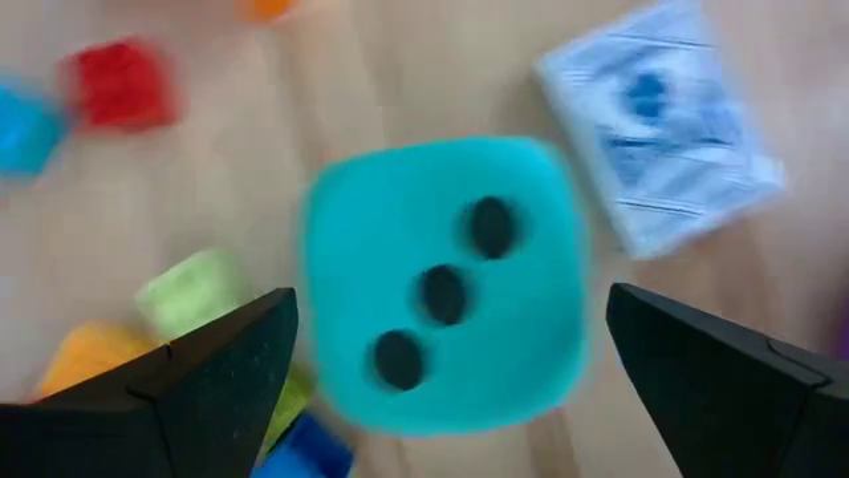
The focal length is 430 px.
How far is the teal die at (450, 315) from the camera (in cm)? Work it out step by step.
Physical size ≈ 7.9 cm
Opposite edges: (433, 143), (463, 430)
Size in pixels = √((463 − 433)² + (430 − 143)²) = 289 px
Distance = focal length × physical size / size in pixels = 430 × 7.9 / 289 = 11.8 cm
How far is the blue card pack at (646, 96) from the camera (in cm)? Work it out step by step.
Physical size ≈ 9.3 cm
Opposite edges: (609, 25), (714, 228)
Size in pixels = √((714 − 609)² + (228 − 25)²) = 229 px
Distance = focal length × physical size / size in pixels = 430 × 9.3 / 229 = 17.5 cm
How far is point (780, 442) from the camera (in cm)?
6.3
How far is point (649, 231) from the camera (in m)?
0.176
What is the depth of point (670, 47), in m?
0.174
